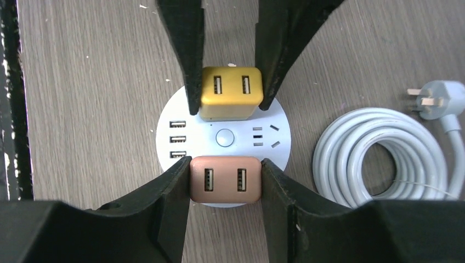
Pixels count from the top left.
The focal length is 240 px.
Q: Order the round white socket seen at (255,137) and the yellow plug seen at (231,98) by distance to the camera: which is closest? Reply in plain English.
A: Looking at the round white socket seen at (255,137) and the yellow plug seen at (231,98), what sits nearer the lens is the yellow plug.
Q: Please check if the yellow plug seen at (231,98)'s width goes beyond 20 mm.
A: Yep
